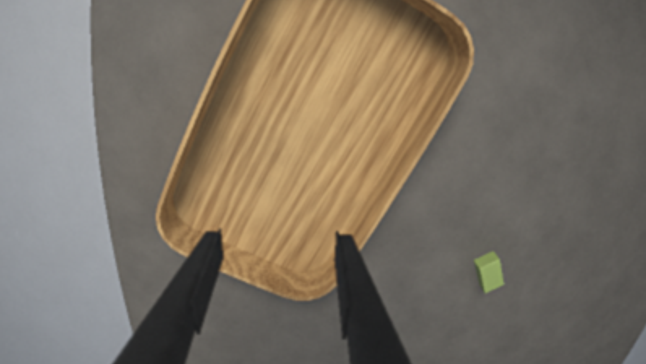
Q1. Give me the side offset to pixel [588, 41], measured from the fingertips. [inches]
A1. Should be 12.3 inches to the right.

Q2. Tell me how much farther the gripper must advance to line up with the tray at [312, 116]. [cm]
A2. 24.8 centimetres.

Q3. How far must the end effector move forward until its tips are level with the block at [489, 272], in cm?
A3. Close to 23.6 centimetres.

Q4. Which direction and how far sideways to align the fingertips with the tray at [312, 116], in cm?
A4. About 1.4 centimetres to the right, I think.

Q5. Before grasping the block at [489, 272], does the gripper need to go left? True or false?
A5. False.

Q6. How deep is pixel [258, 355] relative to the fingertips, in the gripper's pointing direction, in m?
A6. That'd be 0.245 metres.

